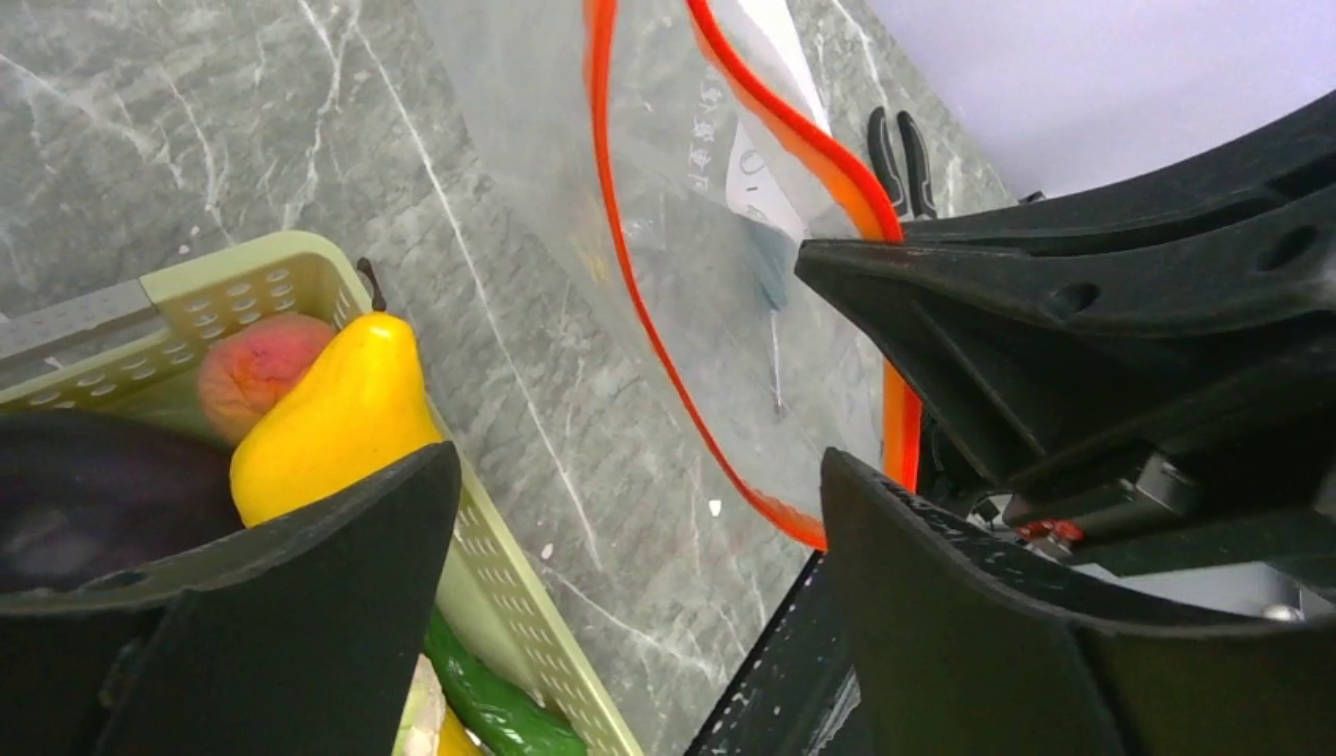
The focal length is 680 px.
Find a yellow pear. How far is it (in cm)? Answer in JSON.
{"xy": [350, 424], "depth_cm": 22.6}
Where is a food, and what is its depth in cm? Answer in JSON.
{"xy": [257, 363], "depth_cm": 25.8}
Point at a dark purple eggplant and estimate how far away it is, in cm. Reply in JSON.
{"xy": [114, 484], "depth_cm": 23.1}
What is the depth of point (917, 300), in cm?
16.0
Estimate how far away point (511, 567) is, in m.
0.274
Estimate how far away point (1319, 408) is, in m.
0.101
